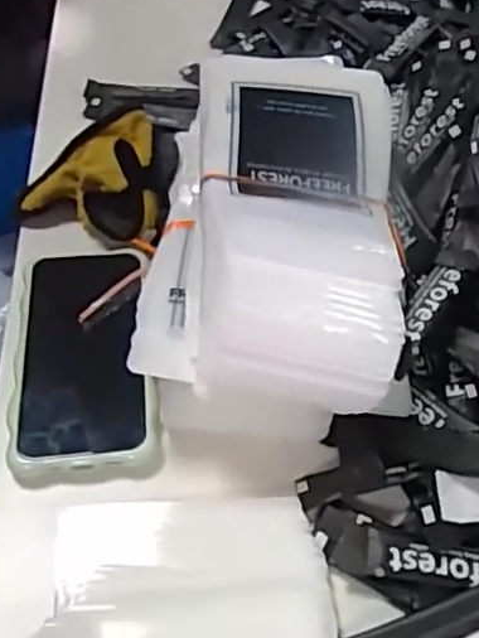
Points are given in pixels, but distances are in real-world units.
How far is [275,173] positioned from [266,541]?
0.684ft

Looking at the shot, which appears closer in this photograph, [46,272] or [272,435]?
[272,435]

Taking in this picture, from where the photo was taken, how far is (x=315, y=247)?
397 millimetres

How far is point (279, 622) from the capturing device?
0.365 meters

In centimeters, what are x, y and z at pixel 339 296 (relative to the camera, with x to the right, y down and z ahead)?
(5.1, -1.1, 38.2)

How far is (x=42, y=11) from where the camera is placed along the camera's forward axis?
842 millimetres

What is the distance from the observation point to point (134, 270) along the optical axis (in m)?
0.492

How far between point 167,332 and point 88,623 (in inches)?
5.62

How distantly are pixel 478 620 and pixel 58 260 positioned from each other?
0.321 m

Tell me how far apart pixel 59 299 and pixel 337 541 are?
21.8 centimetres

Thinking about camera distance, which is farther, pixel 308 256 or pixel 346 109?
pixel 346 109

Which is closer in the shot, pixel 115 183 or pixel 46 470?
pixel 46 470

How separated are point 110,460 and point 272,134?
0.219m

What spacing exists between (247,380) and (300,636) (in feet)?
0.386

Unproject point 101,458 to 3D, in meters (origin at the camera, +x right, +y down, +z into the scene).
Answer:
(-0.073, 0.073, 0.418)

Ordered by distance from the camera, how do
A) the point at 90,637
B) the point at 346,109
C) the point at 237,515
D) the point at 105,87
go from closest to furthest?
the point at 90,637
the point at 237,515
the point at 346,109
the point at 105,87

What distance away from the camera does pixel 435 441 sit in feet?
1.314

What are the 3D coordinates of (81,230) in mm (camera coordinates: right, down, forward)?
(-110, -62, 530)

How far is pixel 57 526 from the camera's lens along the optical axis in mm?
399

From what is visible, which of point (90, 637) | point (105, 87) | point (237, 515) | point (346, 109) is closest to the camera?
point (90, 637)

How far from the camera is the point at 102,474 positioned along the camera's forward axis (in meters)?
0.421

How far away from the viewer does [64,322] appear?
467mm

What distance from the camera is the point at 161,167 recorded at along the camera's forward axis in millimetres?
518
